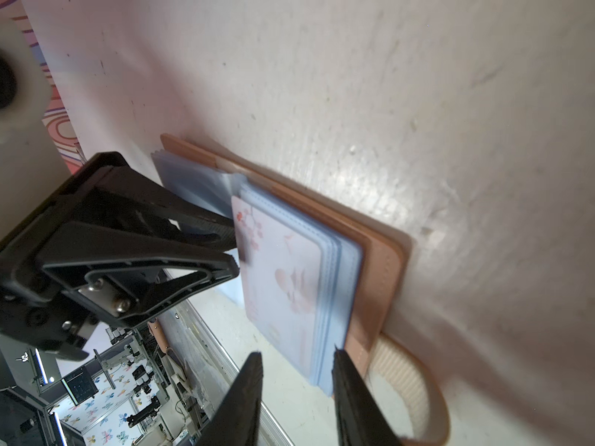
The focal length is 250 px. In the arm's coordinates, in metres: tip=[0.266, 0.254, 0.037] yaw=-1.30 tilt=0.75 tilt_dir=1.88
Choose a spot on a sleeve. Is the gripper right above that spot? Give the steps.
Sleeve: at (341, 270)
Where the gripper would land: (340, 324)
Error right in the image ≈ -0.002 m
Error up in the image ≈ 0.027 m
Image right, in the arm's axes = (cos(yaw), sin(yaw)) = (cos(-1.30), sin(-1.30)) = (0.267, -0.964)
Image up, in the arm's axes = (-sin(yaw), cos(yaw)) = (0.964, 0.267)
Move = error right × image right + error up × image up = -0.002 × (0.267, -0.964) + 0.027 × (0.964, 0.267) = (0.025, 0.009) m
New position = tip + move = (0.266, 0.254) + (0.025, 0.009) = (0.291, 0.263) m
Distance to move = √(0.025² + 0.009²) = 0.027 m
Lined up (within 0.02 m)? 0.027 ≥ 0.02, so no
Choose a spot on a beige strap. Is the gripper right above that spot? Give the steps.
Beige strap: at (411, 385)
Where the gripper would land: (340, 324)
Error right in the image ≈ 0.032 m
Error up in the image ≈ -0.011 m
Image right, in the arm's axes = (cos(yaw), sin(yaw)) = (cos(-1.30), sin(-1.30)) = (0.267, -0.964)
Image up, in the arm's axes = (-sin(yaw), cos(yaw)) = (0.964, 0.267)
Move = error right × image right + error up × image up = 0.032 × (0.267, -0.964) + (-0.011) × (0.964, 0.267) = (-0.002, -0.034) m
New position = tip + move = (0.266, 0.254) + (-0.002, -0.034) = (0.264, 0.220) m
Distance to move = √((-0.002)² + (-0.034)²) = 0.034 m
Lined up (within 0.02 m)? 0.034 ≥ 0.02, so no
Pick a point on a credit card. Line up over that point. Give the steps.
Credit card: at (283, 270)
Where the gripper would land: (340, 324)
Error right in the image ≈ -0.033 m
Error up in the image ≈ 0.010 m
Image right, in the arm's axes = (cos(yaw), sin(yaw)) = (cos(-1.30), sin(-1.30)) = (0.267, -0.964)
Image up, in the arm's axes = (-sin(yaw), cos(yaw)) = (0.964, 0.267)
Move = error right × image right + error up × image up = -0.033 × (0.267, -0.964) + 0.010 × (0.964, 0.267) = (0.001, 0.034) m
New position = tip + move = (0.266, 0.254) + (0.001, 0.034) = (0.267, 0.288) m
Distance to move = √(0.001² + 0.034²) = 0.034 m
Lined up to begin with (within 0.02 m)? 0.034 ≥ 0.02, so no
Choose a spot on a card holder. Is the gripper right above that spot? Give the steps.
Card holder: at (379, 263)
Where the gripper would land: (340, 324)
Error right in the image ≈ 0.012 m
Error up in the image ≈ 0.036 m
Image right, in the arm's axes = (cos(yaw), sin(yaw)) = (cos(-1.30), sin(-1.30)) = (0.267, -0.964)
Image up, in the arm's axes = (-sin(yaw), cos(yaw)) = (0.964, 0.267)
Move = error right × image right + error up × image up = 0.012 × (0.267, -0.964) + 0.036 × (0.964, 0.267) = (0.038, -0.002) m
New position = tip + move = (0.266, 0.254) + (0.038, -0.002) = (0.304, 0.252) m
Distance to move = √(0.038² + (-0.002)²) = 0.038 m
Lined up (within 0.02 m)? 0.038 ≥ 0.02, so no
